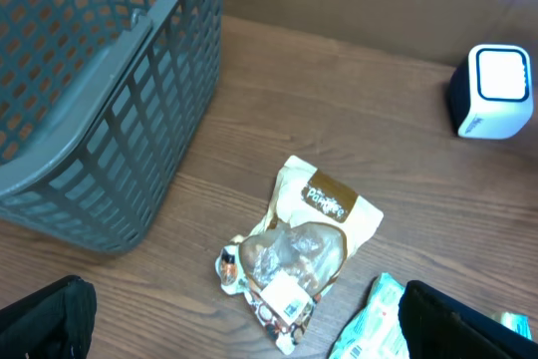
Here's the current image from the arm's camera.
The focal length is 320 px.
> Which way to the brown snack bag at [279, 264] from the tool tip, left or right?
right
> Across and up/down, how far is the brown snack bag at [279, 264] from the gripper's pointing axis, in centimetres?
4.2 to the right; 19.0 down
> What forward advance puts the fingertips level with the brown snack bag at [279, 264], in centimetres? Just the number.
23.5
